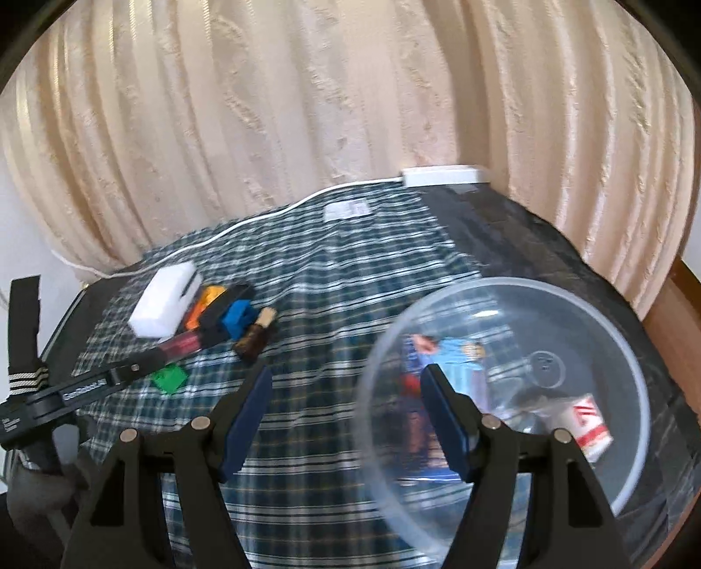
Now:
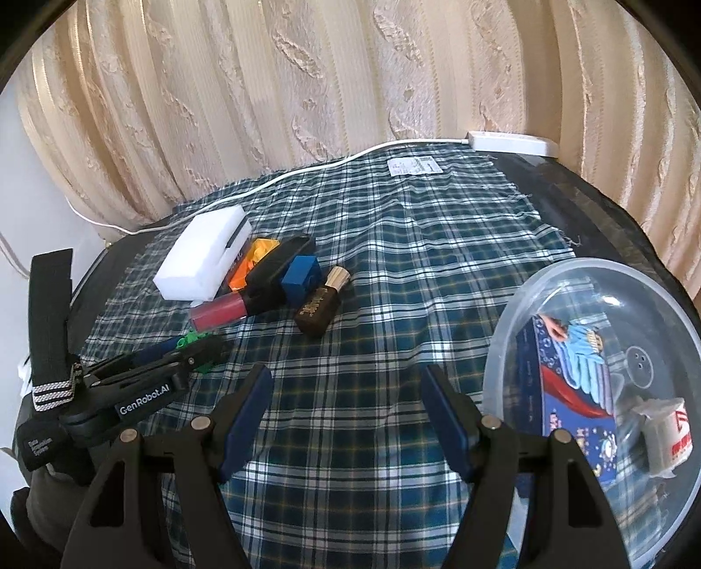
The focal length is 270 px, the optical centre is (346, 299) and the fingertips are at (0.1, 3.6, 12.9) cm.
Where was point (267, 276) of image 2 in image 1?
[213, 317]
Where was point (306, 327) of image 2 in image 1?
[242, 356]
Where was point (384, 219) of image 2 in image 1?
[309, 264]
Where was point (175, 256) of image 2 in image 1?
[144, 303]
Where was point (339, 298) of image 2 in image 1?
[268, 332]
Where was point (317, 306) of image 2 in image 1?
[249, 339]
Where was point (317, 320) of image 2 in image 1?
[249, 350]
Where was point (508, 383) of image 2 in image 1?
[385, 393]
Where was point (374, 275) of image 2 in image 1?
[295, 312]
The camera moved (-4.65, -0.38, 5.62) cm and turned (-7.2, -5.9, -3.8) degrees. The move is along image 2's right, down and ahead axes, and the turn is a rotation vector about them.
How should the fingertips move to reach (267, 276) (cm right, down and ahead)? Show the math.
Match in image 1: (213, 317)
Lens distortion: too large to triangulate
Estimated depth ≈ 20.5 cm
Right of the camera ≈ -6.2 cm
Down from the camera ≈ -1.8 cm
From the fingertips = (right, down, depth) − fingertips = (-6.2, -1.8, 20.5) − (0.1, 3.6, 12.9) = (-6.3, -5.4, 7.6) cm
Is that point where the fingertips would close? no
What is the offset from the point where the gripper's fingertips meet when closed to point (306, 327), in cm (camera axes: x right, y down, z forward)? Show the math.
Match in image 1: (242, 356)
Lens distortion: too large to triangulate
Estimated depth ≈ 19.3 cm
Right of the camera = (x − centre x) × depth / focal length = (306 − 346) × 19.3 / 270 = -2.9 cm
Down from the camera = (y − centre y) × depth / focal length = (327 − 299) × 19.3 / 270 = 2.0 cm
From the fingertips = (right, down, depth) − fingertips = (-2.9, 2.0, 19.3) − (0.1, 3.6, 12.9) = (-3.0, -1.6, 6.4) cm
Is that point where the fingertips would close? no
